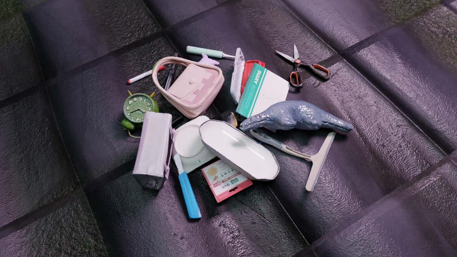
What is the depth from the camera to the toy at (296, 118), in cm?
101.7
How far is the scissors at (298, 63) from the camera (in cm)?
117.8
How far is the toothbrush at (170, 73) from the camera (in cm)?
121.3
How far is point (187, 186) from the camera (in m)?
0.958
